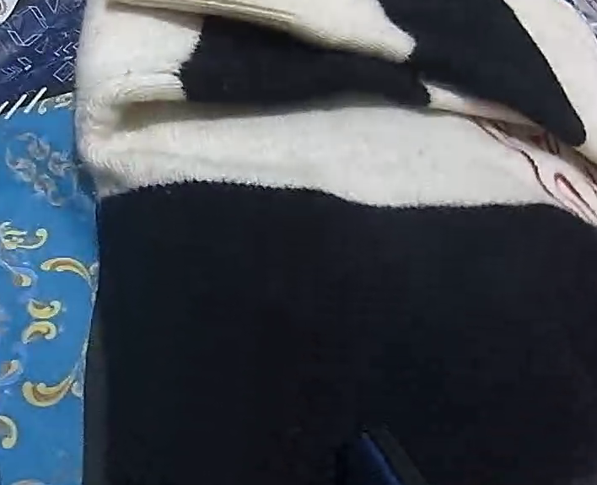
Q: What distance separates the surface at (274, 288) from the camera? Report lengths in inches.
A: 5.2 inches, roughly.
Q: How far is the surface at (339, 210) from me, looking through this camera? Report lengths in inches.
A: About 6.0 inches.
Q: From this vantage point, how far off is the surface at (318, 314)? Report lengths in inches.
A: Looks like 5.1 inches.
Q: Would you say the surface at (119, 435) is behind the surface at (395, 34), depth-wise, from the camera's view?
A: No.
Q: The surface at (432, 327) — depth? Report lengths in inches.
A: About 5.2 inches from the camera.
